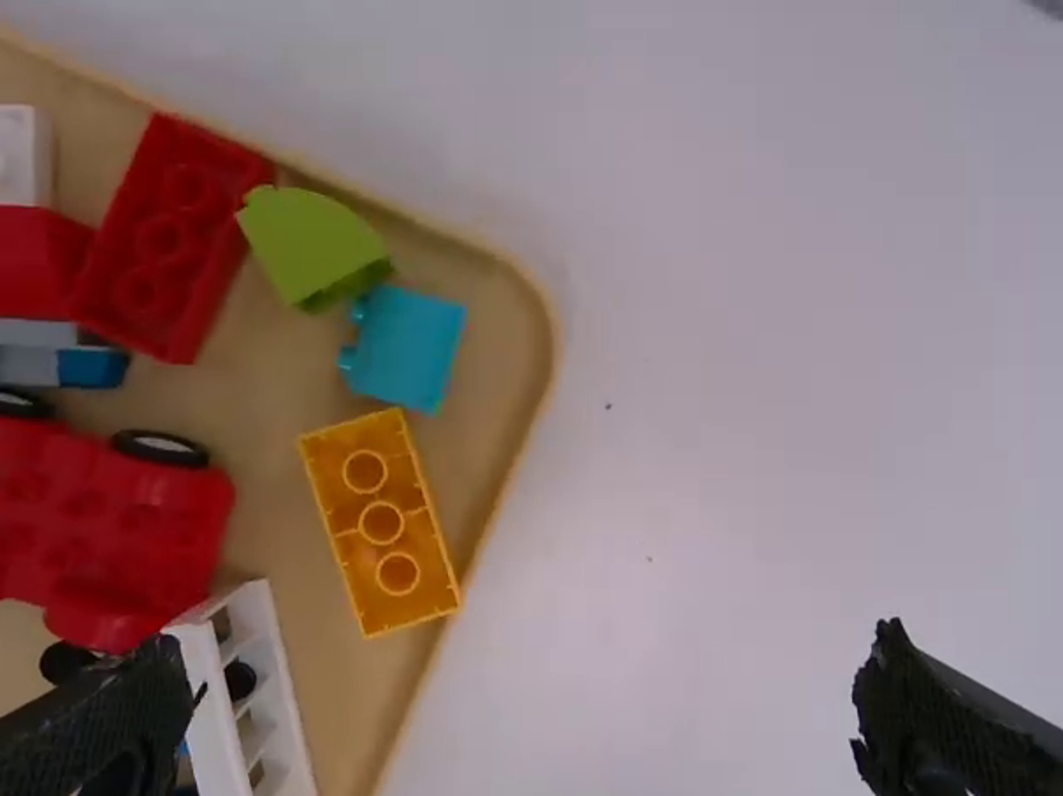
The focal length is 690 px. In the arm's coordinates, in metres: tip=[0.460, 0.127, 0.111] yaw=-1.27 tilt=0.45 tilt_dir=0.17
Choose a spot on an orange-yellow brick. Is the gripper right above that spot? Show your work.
Orange-yellow brick: pixel (410, 524)
Going straight down, the gripper lands at: (496, 531)
Error right in the picture ≈ -0.026 m
Error up in the picture ≈ 0.005 m
Picture right, in the arm's axes = (cos(yaw), sin(yaw)) = (cos(-1.27), sin(-1.27)) = (0.296, -0.955)
Picture up, in the arm's axes = (-sin(yaw), cos(yaw)) = (0.955, 0.296)
Move = error right × picture right + error up × picture up = -0.026 × (0.296, -0.955) + 0.005 × (0.955, 0.296) = (-0.003, 0.026) m
Target = tip + move = (0.460, 0.127) + (-0.003, 0.026) = (0.457, 0.153) m
Length of the move = √((-0.003)² + 0.026²) = 0.026 m
Lined up (within 0.02 m)? 0.026 ≥ 0.02, so no
